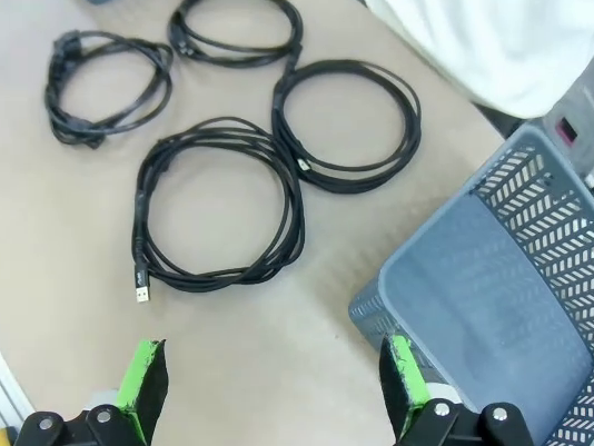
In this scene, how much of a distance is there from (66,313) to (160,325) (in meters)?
0.097

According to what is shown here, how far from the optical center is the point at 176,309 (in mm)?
349

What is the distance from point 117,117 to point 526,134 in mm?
400

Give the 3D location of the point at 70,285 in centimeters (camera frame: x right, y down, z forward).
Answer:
(-21.7, 5.9, 34.1)

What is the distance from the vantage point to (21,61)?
40.9 centimetres

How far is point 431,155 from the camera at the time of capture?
43.2cm

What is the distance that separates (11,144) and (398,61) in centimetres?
47.9

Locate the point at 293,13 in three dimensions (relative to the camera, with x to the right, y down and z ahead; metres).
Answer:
(-0.002, -0.262, 0.457)

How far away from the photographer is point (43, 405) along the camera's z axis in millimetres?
301

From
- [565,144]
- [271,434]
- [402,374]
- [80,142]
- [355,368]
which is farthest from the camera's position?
[565,144]

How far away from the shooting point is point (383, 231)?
1.302 feet

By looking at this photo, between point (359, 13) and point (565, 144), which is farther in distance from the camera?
point (565, 144)

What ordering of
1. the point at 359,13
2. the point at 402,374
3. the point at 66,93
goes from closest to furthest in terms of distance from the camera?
the point at 402,374
the point at 66,93
the point at 359,13

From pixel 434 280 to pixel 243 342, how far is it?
19.6 centimetres

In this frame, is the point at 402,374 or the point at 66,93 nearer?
the point at 402,374

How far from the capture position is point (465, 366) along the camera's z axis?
0.362 metres

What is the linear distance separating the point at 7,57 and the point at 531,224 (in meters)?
0.676

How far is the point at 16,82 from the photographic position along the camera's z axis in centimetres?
39.9

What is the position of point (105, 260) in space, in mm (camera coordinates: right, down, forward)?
(-183, 35, 353)

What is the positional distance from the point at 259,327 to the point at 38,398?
23.1 centimetres

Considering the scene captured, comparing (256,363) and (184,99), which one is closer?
(256,363)

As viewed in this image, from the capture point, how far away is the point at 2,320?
318 mm

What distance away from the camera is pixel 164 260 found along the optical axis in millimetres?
351
